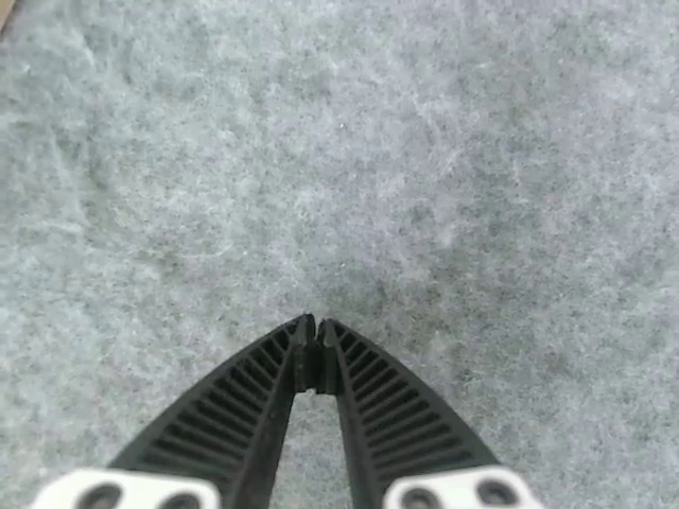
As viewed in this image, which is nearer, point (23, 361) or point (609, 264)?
point (23, 361)

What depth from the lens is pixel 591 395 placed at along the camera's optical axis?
16.7 cm

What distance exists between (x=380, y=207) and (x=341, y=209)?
13mm

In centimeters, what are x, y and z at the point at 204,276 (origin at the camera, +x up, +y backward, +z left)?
(-0.9, -15.4, 4.2)

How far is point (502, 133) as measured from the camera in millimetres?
170

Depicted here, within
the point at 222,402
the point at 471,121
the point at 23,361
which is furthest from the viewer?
the point at 471,121

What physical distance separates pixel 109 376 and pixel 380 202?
102mm

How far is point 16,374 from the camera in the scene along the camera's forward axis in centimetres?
14.5

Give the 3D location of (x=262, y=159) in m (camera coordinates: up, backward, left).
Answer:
(0.030, -0.160, 0.024)

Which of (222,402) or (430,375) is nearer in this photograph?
(222,402)

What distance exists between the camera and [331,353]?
0.12 meters

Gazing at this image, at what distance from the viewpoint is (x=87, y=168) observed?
0.501ft

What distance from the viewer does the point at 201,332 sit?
152 mm

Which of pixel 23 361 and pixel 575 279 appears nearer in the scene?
pixel 23 361

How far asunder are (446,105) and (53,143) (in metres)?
0.13

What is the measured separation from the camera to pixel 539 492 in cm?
16.1

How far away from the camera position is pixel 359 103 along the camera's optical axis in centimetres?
16.5

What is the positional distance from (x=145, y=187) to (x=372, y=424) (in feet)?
0.35

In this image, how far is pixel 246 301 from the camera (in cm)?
15.5

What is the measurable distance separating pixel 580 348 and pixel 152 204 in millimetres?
152

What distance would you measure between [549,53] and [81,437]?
202 millimetres

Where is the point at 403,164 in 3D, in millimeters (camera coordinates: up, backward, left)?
(29, -165, -24)

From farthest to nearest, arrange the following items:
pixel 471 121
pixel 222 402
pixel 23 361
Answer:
pixel 471 121 > pixel 23 361 > pixel 222 402
